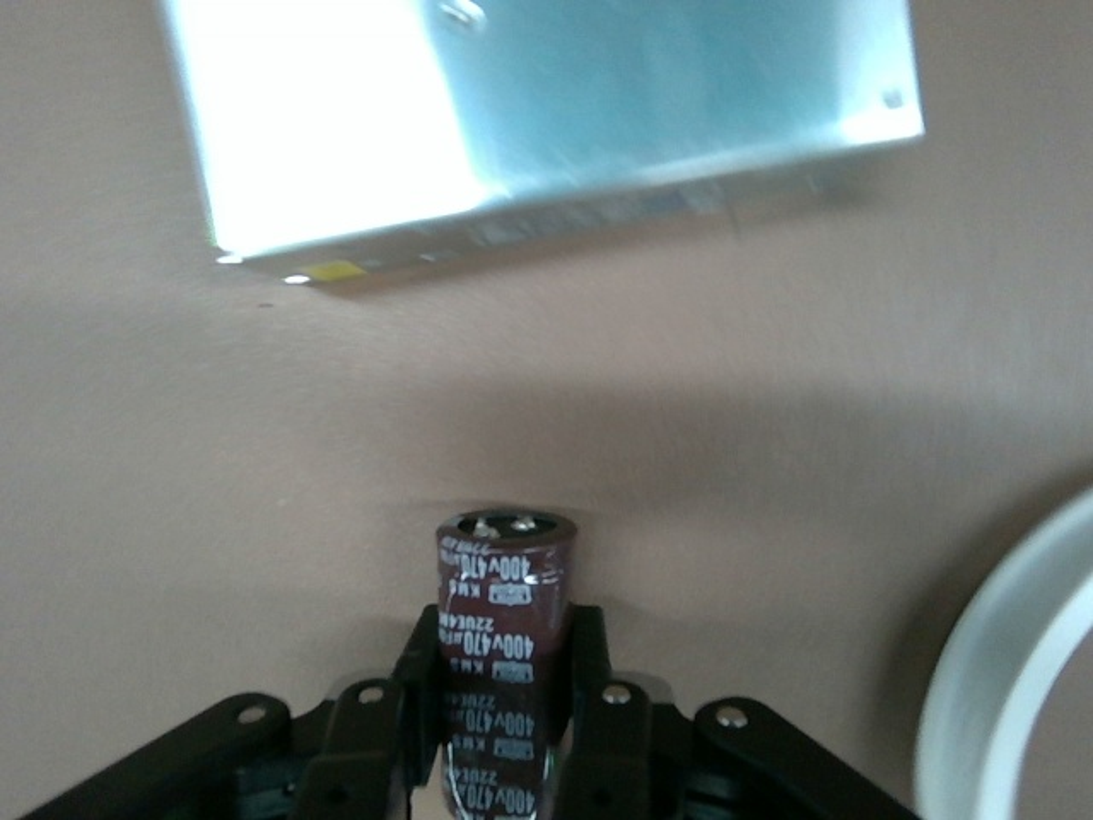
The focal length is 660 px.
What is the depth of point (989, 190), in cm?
15.9
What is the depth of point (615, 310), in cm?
16.0
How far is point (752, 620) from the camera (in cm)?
16.7
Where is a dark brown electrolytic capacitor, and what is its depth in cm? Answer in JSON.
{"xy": [506, 559], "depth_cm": 12.6}
